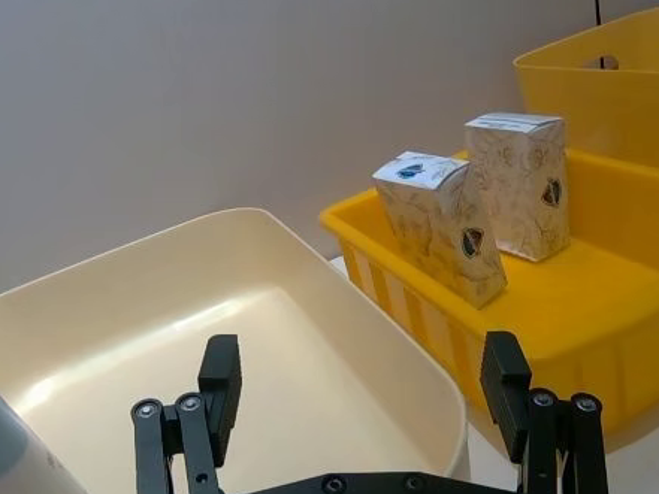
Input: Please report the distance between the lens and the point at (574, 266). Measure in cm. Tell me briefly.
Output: Along the camera's viewing axis, the point at (574, 266) is 40.6 centimetres out.
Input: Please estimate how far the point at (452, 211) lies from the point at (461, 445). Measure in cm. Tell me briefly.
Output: The 3D distance between the point at (452, 211) and the point at (461, 445) comes to 18.3 centimetres.
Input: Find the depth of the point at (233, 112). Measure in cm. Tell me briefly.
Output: Measured from the camera, the point at (233, 112) is 46.0 centimetres away.
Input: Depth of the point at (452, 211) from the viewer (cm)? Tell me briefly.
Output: The point at (452, 211) has a depth from the camera of 35.0 centimetres.
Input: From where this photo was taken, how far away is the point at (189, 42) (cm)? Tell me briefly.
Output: Relative to the camera, the point at (189, 42) sits at a depth of 43.1 centimetres.
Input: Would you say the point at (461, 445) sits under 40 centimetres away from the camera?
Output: Yes.
